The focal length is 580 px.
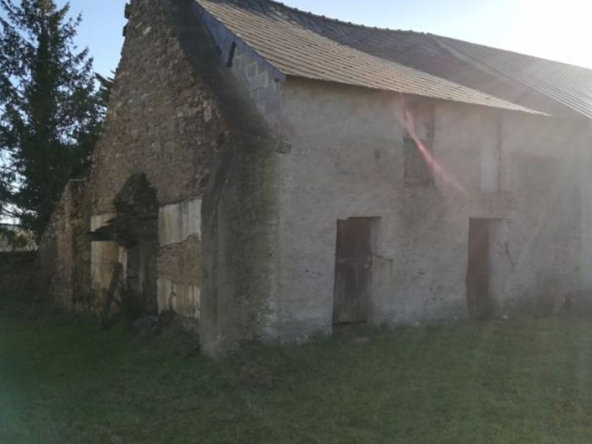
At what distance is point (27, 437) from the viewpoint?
5.89 metres

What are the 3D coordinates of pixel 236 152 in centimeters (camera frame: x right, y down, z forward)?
(-87, -101, 848)

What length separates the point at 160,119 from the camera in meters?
10.8

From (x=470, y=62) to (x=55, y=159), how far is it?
13.7m

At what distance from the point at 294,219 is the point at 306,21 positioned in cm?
635

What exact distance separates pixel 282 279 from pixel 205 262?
1.18m

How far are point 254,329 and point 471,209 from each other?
5107 mm

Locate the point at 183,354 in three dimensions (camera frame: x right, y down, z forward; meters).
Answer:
(-1.66, 1.96, 8.56)

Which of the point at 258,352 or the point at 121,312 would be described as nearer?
the point at 258,352

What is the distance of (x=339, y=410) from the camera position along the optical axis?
631cm

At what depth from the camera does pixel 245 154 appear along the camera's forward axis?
8.54 meters

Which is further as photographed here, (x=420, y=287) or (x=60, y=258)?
(x=60, y=258)

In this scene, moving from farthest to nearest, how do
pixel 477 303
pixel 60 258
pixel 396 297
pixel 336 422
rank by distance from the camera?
pixel 60 258 → pixel 477 303 → pixel 396 297 → pixel 336 422

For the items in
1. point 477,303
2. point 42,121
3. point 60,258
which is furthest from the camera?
point 42,121

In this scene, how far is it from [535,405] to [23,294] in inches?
521

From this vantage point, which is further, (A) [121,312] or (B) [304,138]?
(A) [121,312]

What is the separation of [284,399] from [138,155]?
21.8ft

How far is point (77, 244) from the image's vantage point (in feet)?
45.6

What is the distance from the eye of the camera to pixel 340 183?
30.6 ft

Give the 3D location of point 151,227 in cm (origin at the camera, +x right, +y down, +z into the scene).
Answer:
(-266, 11, 1068)

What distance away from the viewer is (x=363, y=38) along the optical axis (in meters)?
14.0

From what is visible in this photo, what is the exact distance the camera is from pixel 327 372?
765 cm

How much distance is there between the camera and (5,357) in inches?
373
